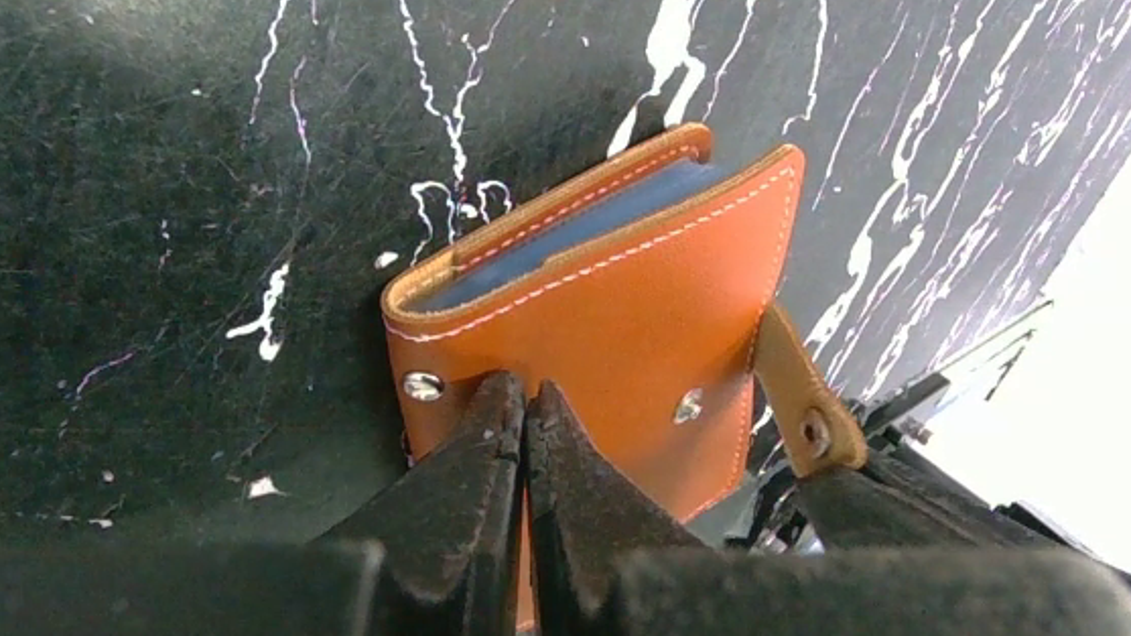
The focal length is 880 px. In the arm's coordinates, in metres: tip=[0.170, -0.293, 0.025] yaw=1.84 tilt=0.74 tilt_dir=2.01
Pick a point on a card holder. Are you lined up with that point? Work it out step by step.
Card holder: at (604, 295)
Spot straight below the gripper: (468, 343)
Error right in the picture: about 0.015 m
Error up in the picture: about 0.016 m
Picture right, in the arm's axes = (cos(yaw), sin(yaw)) = (cos(1.84), sin(1.84)) = (-0.266, 0.964)
Picture up, in the arm's axes = (-sin(yaw), cos(yaw)) = (-0.964, -0.266)
Move = error right * picture right + error up * picture up = 0.015 * (-0.266, 0.964) + 0.016 * (-0.964, -0.266) = (-0.019, 0.010) m
Goal = tip + move = (0.170, -0.293) + (-0.019, 0.010) = (0.151, -0.283) m
Length of the move = sqrt((-0.019)^2 + 0.010^2) = 0.021 m
Lined up (within 0.02 m)? 0.021 >= 0.02, so no
